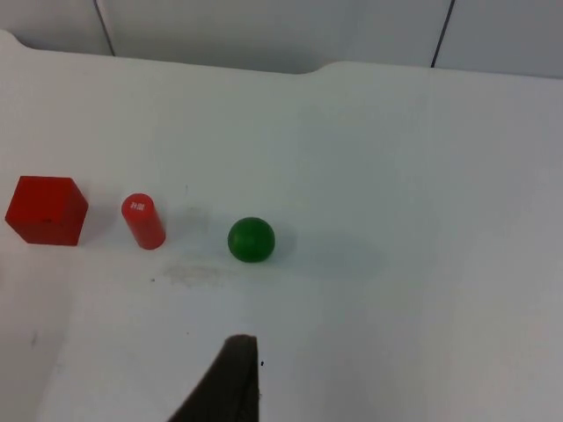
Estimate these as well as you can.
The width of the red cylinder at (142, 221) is 0.028 m.
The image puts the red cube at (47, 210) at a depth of 0.491 m.
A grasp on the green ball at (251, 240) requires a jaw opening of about 0.044 m.
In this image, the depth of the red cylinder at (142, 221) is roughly 0.480 m.
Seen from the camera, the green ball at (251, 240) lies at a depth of 0.492 m.
